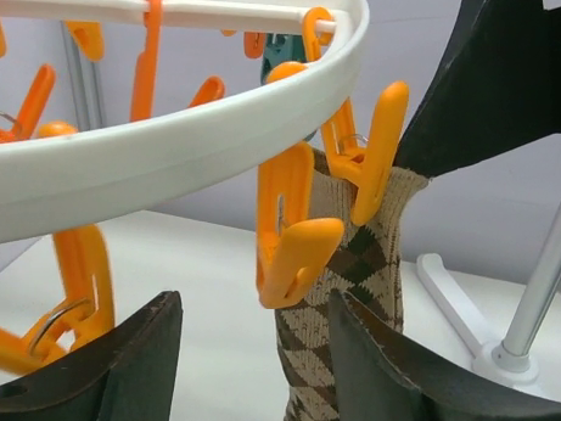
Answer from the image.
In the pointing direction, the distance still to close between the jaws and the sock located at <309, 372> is 18 millimetres.
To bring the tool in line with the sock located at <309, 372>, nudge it right.
